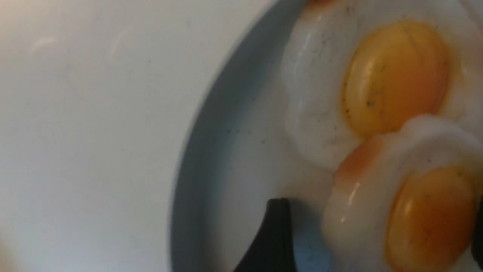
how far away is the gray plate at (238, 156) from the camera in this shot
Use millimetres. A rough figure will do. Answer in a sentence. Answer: The depth of the gray plate at (238, 156) is 118 millimeters.
